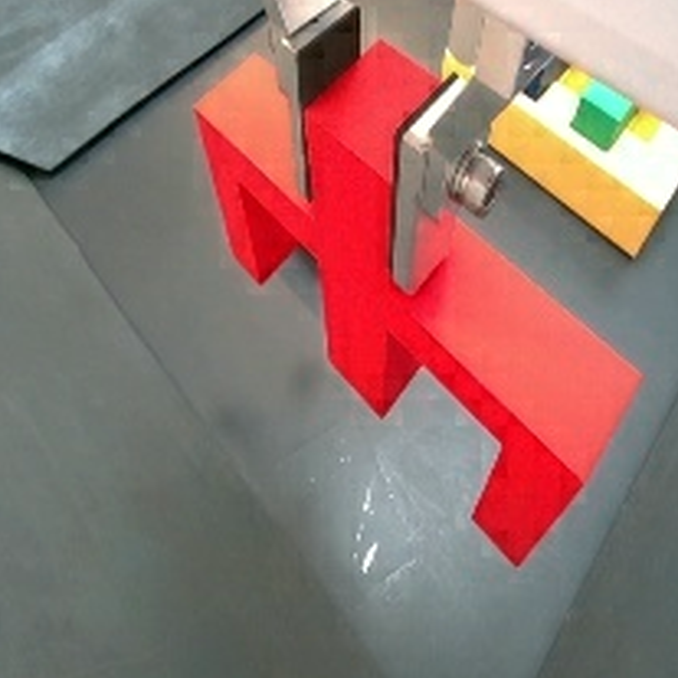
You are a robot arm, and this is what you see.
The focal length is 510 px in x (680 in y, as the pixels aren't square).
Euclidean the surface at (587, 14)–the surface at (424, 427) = 36.2 cm
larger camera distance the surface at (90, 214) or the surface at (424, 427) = The surface at (90, 214)
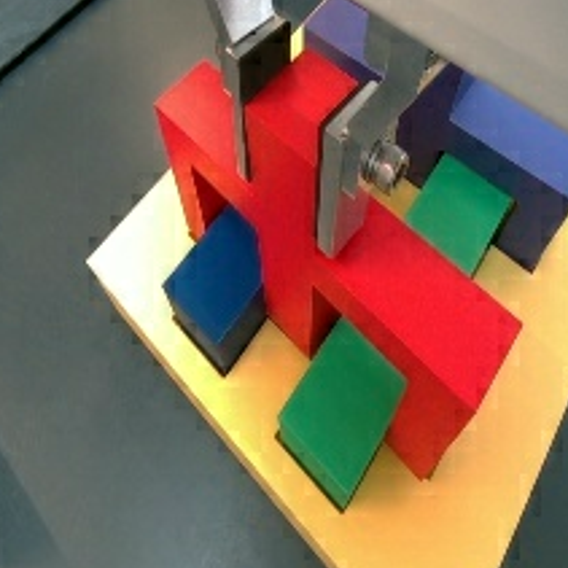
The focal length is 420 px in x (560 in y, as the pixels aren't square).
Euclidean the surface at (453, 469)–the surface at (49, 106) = 37.2 cm
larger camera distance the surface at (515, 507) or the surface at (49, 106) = The surface at (49, 106)
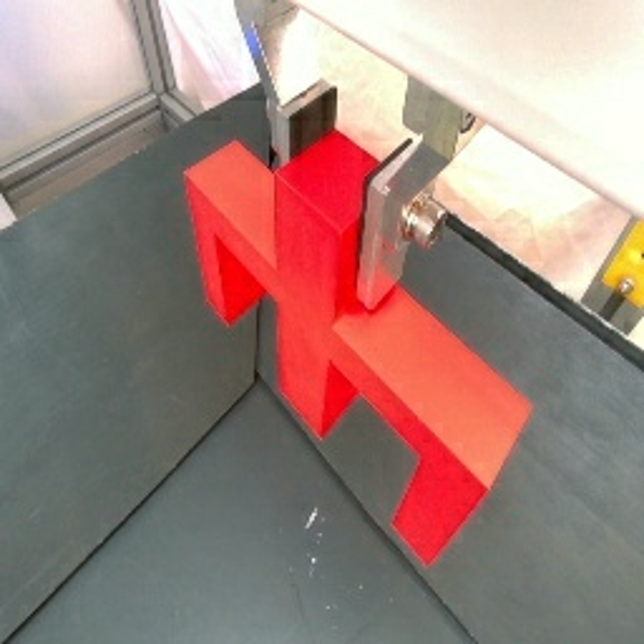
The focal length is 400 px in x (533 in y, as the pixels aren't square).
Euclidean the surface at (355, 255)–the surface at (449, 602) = 28.4 cm
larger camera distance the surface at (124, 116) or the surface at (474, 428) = The surface at (124, 116)
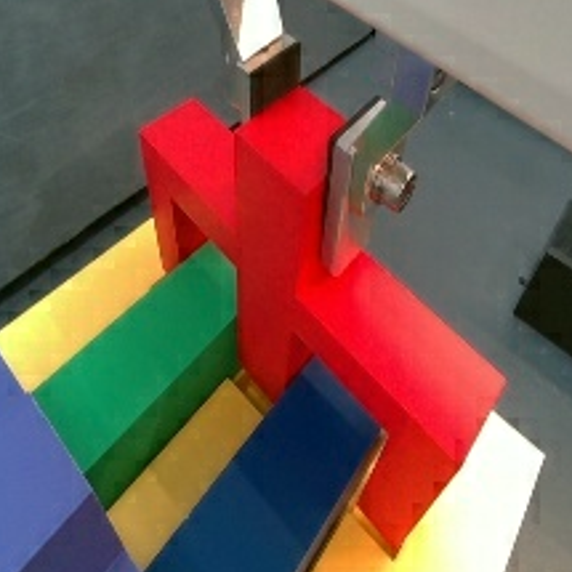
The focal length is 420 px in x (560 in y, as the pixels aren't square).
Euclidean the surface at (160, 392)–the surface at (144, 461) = 2.9 cm
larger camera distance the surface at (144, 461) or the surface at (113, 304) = The surface at (113, 304)
